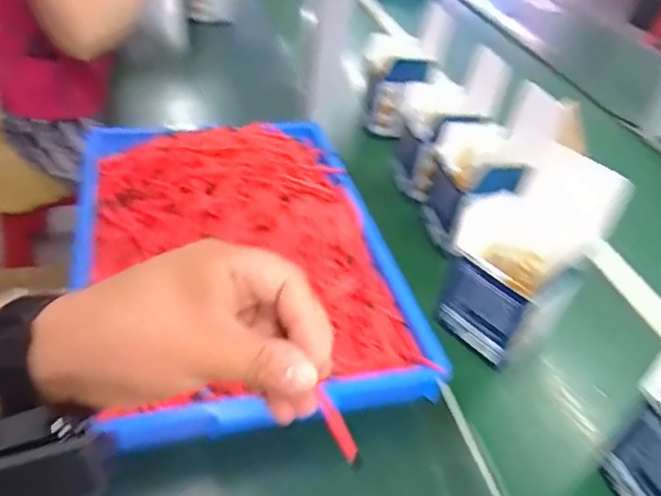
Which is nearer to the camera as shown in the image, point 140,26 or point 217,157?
point 217,157

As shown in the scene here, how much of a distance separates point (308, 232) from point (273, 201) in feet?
0.183

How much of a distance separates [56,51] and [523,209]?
933mm

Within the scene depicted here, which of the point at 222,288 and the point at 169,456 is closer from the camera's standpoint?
the point at 222,288

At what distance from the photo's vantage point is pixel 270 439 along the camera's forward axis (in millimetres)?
434

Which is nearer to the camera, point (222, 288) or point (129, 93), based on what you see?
point (222, 288)

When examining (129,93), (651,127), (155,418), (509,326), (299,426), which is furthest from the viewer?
(129,93)

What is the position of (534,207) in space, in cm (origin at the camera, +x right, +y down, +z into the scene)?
(18.8, -3.7, 51.0)

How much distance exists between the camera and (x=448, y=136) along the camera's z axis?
25.43 inches

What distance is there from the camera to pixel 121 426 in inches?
14.94

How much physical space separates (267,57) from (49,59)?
520 millimetres

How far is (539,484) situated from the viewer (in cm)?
49.8

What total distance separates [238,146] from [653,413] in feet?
1.515

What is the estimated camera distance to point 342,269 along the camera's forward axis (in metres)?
0.529

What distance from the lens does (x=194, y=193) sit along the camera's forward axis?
0.561 meters

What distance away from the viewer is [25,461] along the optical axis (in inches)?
9.48

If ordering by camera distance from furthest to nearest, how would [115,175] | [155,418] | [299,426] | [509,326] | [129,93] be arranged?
1. [129,93]
2. [115,175]
3. [509,326]
4. [299,426]
5. [155,418]

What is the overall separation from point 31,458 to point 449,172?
1.616ft

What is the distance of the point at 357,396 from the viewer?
430 mm

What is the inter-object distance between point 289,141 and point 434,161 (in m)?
0.177

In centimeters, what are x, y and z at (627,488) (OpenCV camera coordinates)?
(22.7, 18.4, 42.2)

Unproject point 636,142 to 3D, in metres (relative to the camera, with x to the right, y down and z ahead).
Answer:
(0.511, -0.176, 0.923)

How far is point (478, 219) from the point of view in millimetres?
535
